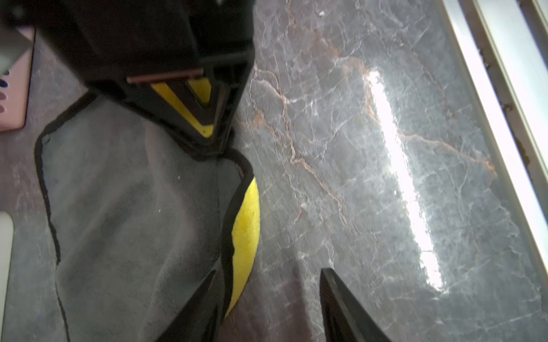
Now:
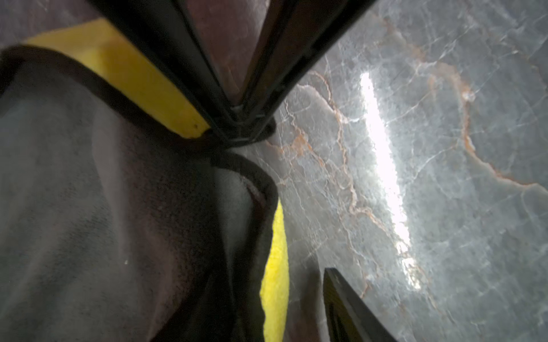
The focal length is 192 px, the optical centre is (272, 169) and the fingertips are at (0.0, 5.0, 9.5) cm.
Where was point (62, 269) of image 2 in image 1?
[119, 212]
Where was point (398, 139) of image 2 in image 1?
[322, 111]
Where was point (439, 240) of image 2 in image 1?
[349, 177]
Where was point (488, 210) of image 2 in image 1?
[383, 155]
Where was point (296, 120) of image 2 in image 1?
[256, 104]
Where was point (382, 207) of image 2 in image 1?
[312, 158]
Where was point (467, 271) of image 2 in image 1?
[368, 198]
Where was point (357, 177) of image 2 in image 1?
[295, 139]
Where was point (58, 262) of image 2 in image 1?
[117, 207]
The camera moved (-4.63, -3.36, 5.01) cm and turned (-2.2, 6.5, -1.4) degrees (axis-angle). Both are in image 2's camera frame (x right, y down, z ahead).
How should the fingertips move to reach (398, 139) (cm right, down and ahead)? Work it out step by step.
Match in image 1: (322, 111)
Lens distortion: small
With the camera's turn undone = (322, 111) rotated by (2.2, -6.5, 1.4) degrees = (301, 105)
Parallax in x = 301 - 398 = -97 px
Pixels from centre = 301 - 272 = 29 px
Depth = (focal length * move right - pixels from centre * move ahead) / parallax = (192 * (-4.63) - 29 * 5.01) / (-97) = (-888.96 - 145.29) / (-97) = -1034.25 / (-97) = 10.7 cm
Right of the camera = (x - centre x) * depth / focal length = (398 - 272) * 10.7 / 192 = 7.0 cm
Down from the camera = (y - centre y) * depth / focal length = (139 - 169) * 10.7 / 192 = -1.7 cm
From the fingertips = (right, down, depth) - fingertips = (7.0, -1.7, 10.7) - (0.0, 5.0, 9.5) = (7.0, -6.7, 1.2) cm
Between the fingers? no
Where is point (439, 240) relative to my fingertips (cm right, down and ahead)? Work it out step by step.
Match in image 1: (349, 177)
Lens distortion: small
With the camera's turn undone = (349, 177) rotated by (2.2, -6.5, 1.4) degrees = (325, 171)
Parallax in x = 325 - 439 = -114 px
Pixels from centre = 325 - 272 = 53 px
Depth = (focal length * move right - pixels from centre * move ahead) / parallax = (192 * (-4.63) - 53 * 5.01) / (-114) = (-888.96 - 265.53) / (-114) = -1154.49 / (-114) = 10.1 cm
Right of the camera ~ 8.8 cm
Down from the camera ~ 3.5 cm
From the fingertips = (right, down, depth) - fingertips = (8.8, 3.5, 10.1) - (0.0, 5.0, 9.5) = (8.8, -1.5, 0.6) cm
Between the fingers? no
